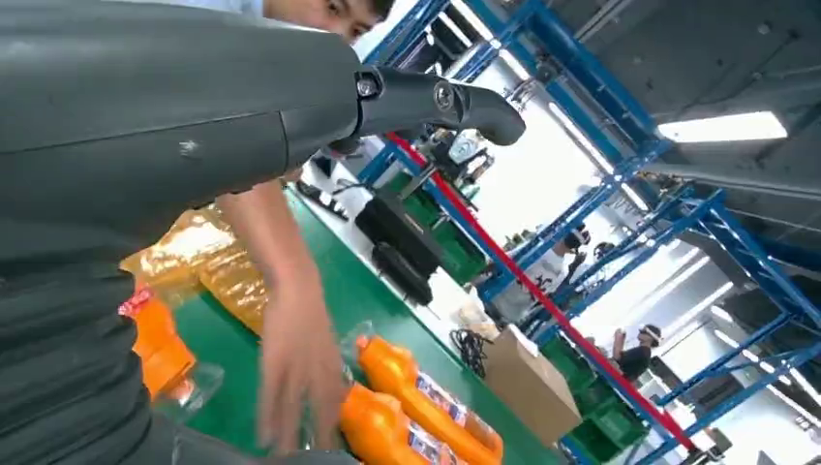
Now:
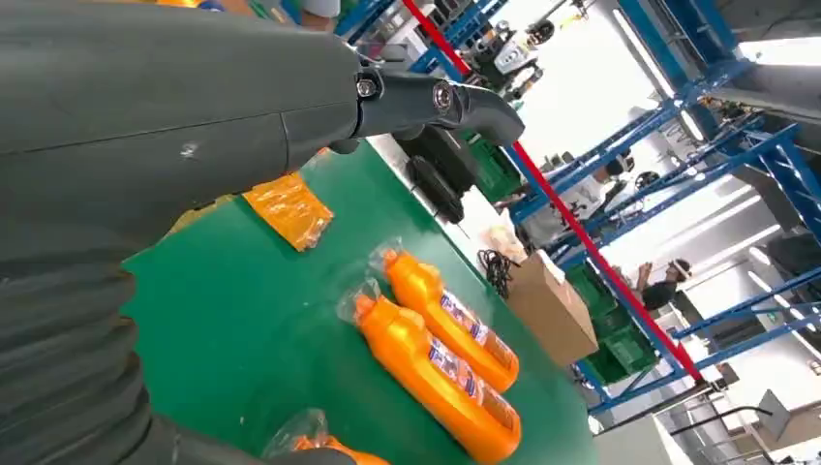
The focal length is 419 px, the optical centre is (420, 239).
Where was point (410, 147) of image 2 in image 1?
[375, 233]
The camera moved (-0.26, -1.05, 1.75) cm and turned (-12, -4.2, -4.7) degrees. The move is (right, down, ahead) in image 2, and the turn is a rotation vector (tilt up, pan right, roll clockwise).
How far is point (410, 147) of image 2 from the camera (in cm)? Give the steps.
Match in image 1: (375, 233)
Lens distortion: small
Corrected for the turn = (375, 233) rotated by (12, 4.2, 4.7) degrees = (410, 141)
Shift in y = 141 - 147 = -6 px, too small to triangulate
Depth ~ 100.2 cm
